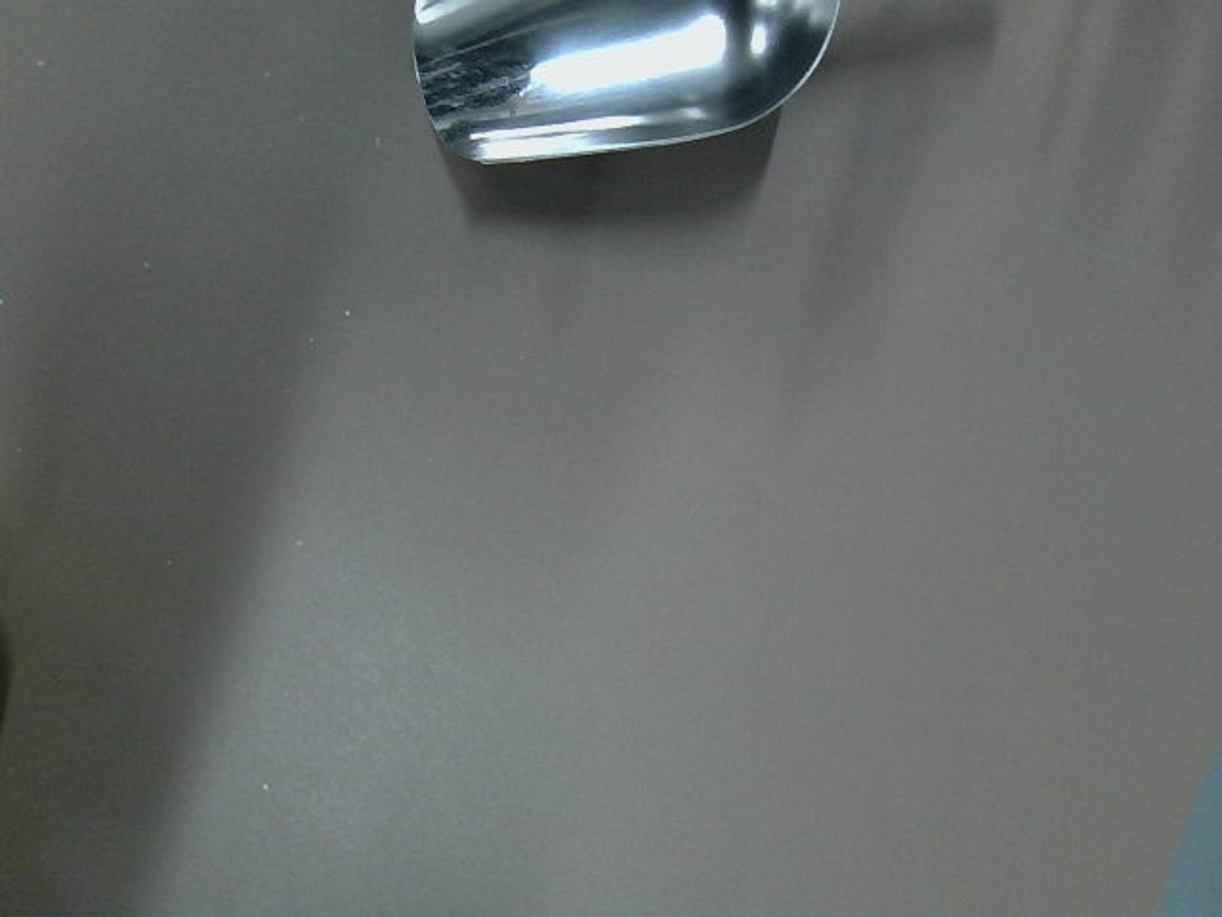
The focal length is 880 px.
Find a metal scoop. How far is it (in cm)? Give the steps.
Location: (524, 77)
Opposite edges: (419, 81), (804, 81)
Span in pixels = 804 - 419 = 385 px
True span: about 13.4 cm
Depth = focal length * true span / span in pixels = 880 * 13.4 / 385 = 30.6 cm
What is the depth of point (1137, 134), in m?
0.36
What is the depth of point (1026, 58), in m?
0.35
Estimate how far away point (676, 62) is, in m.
0.30
